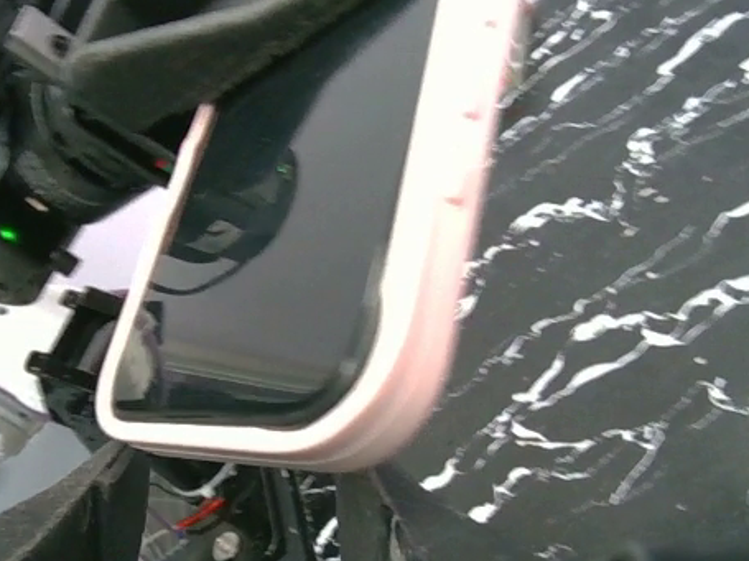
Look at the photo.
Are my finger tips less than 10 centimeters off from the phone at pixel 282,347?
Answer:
Yes
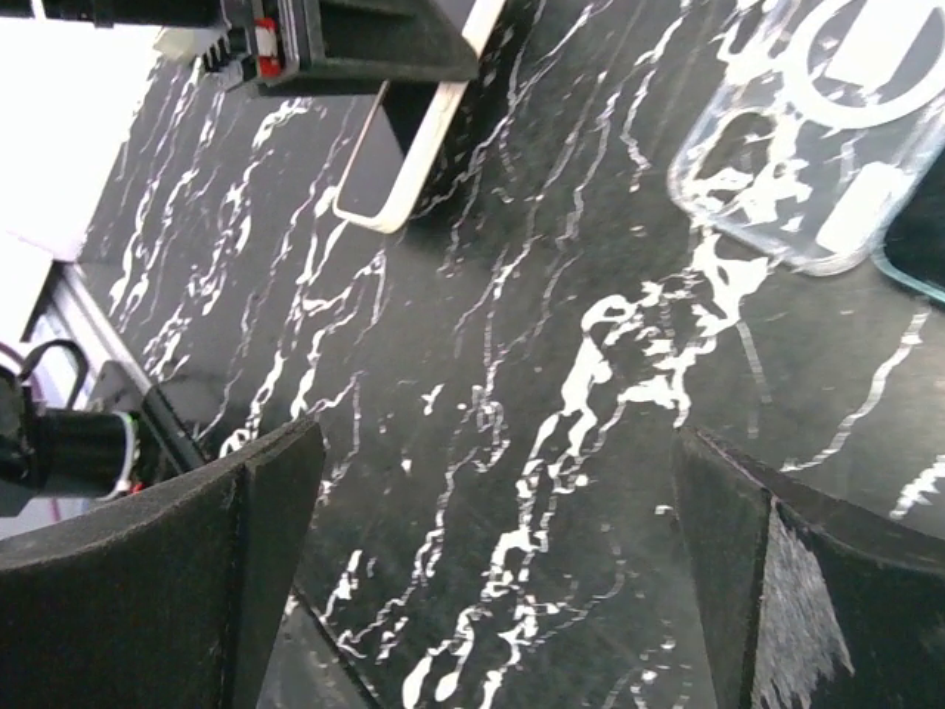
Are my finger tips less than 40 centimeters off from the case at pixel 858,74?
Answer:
Yes
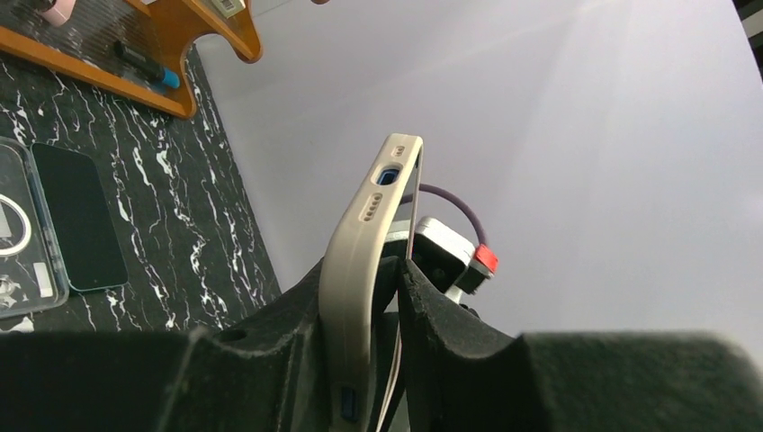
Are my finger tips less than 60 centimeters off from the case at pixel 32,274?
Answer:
Yes
